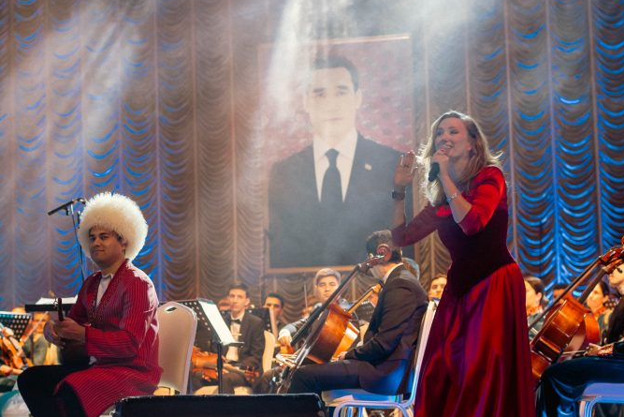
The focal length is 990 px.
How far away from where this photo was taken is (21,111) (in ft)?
42.8

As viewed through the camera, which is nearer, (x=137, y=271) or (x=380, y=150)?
(x=137, y=271)

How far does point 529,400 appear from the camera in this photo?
11.8 ft

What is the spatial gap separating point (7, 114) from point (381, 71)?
16.3ft

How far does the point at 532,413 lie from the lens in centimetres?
359

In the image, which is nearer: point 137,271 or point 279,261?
point 137,271

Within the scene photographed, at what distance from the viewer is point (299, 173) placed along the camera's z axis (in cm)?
1239

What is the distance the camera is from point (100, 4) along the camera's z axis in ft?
42.8

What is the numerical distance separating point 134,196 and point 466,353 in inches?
375

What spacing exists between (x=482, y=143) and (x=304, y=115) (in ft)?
28.7

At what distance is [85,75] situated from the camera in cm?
1298

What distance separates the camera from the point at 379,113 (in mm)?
12280

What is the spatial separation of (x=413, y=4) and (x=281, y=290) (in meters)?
3.90

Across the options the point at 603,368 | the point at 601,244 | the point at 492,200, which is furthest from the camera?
the point at 601,244

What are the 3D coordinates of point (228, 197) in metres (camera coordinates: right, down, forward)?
(-1.06, -0.14, 12.59)

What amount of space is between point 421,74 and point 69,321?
896cm

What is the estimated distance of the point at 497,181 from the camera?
367cm

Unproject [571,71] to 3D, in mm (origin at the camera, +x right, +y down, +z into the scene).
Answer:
(3048, -1604, 11818)

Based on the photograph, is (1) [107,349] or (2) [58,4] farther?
(2) [58,4]

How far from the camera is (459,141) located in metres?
3.76

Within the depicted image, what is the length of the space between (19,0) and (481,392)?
11.2 meters

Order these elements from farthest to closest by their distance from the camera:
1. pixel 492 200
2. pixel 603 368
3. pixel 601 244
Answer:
1. pixel 601 244
2. pixel 603 368
3. pixel 492 200

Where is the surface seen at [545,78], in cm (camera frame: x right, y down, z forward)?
(276, -153, 1186)
